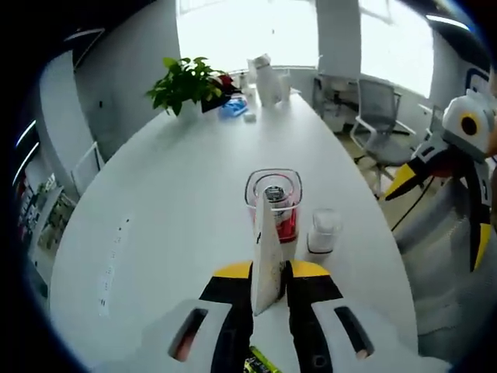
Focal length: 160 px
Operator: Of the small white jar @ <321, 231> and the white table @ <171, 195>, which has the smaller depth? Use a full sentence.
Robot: Weighing the small white jar @ <321, 231> against the white table @ <171, 195> for camera distance, the nearer is the small white jar.
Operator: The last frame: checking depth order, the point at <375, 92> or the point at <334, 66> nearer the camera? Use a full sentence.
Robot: The point at <375, 92> and the point at <334, 66> differ in depth, and the closer of them is the point at <375, 92>.
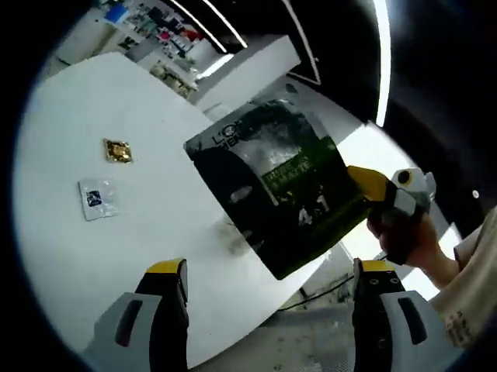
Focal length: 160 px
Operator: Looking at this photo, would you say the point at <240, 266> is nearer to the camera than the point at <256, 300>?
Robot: No.
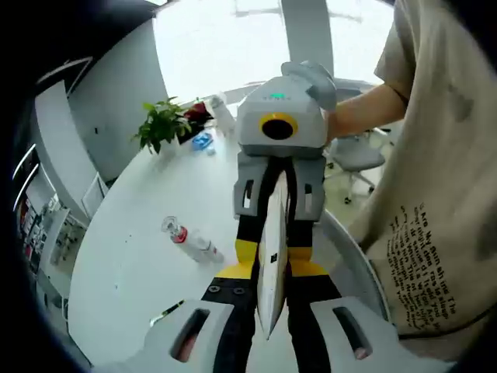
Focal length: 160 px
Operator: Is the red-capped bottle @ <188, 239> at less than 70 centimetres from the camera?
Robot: Yes.
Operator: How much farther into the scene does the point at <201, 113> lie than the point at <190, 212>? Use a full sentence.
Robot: The offset in depth of the point at <201, 113> relative to the point at <190, 212> is 72.3 centimetres.
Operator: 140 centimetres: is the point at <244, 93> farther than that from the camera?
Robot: Yes.
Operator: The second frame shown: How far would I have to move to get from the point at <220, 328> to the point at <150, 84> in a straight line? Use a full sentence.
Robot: The point at <150, 84> lies at a distance from the point at <220, 328> of about 91.1 centimetres.
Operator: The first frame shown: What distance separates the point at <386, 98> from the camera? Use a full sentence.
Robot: The point at <386, 98> appears at a camera distance of 102.6 centimetres.
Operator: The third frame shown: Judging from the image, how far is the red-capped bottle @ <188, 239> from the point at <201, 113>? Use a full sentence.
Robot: The 3D distance between the red-capped bottle @ <188, 239> and the point at <201, 113> comes to 128.5 centimetres.
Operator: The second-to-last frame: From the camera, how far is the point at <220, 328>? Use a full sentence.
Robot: Along the camera's viewing axis, the point at <220, 328> is 16.6 centimetres out.
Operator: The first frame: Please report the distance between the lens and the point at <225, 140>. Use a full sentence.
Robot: From the lens, the point at <225, 140> is about 51.8 centimetres away.
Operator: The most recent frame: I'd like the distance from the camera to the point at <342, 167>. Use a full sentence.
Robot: The point at <342, 167> has a depth from the camera of 114.4 centimetres.
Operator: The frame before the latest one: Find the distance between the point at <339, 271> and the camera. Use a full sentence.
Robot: The photo places the point at <339, 271> at a depth of 198.7 centimetres.
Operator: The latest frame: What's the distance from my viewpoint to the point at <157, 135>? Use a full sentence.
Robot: The point at <157, 135> appears at a camera distance of 74.6 centimetres.
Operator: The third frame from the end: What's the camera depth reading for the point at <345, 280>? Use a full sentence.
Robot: Measured from the camera, the point at <345, 280> is 19.8 centimetres away.
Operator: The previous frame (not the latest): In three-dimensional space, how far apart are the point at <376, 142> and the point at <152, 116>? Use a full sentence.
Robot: The actual distance between the point at <376, 142> and the point at <152, 116> is close to 290.1 centimetres.
